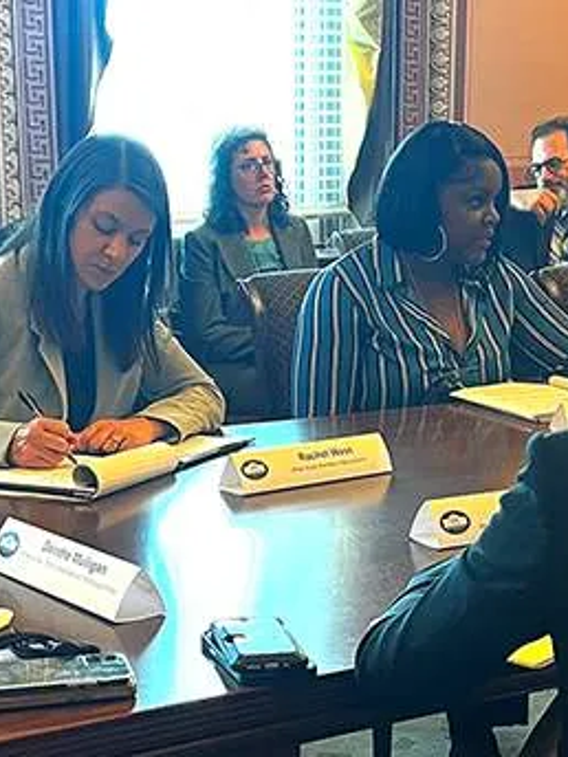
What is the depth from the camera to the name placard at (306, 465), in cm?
199.0
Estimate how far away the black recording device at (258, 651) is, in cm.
134.8
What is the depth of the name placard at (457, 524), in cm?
175.8
